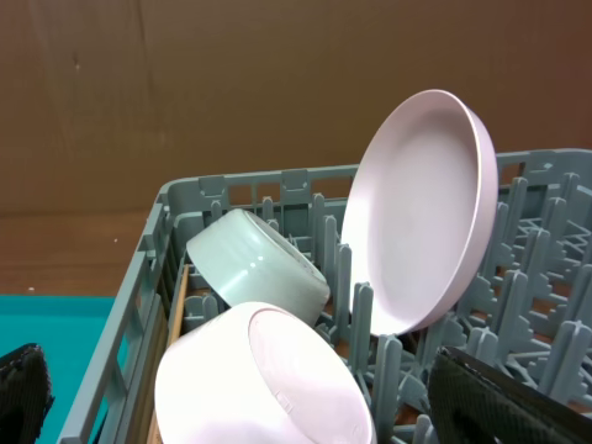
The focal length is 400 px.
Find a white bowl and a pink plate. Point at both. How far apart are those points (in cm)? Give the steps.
White bowl: pixel (255, 384), depth ≈ 16.0 cm
Pink plate: pixel (419, 213), depth ≈ 30.6 cm
Offset across the image ≈ 15.0 cm
Depth offset = 30.6 - 16.0 = 14.6 cm
Distance = √(offset across the image² + depth offset²) = √(15.0² + 14.6²) = 20.9 cm
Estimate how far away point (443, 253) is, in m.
0.268
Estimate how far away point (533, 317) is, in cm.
33.6
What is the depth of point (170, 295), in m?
0.387
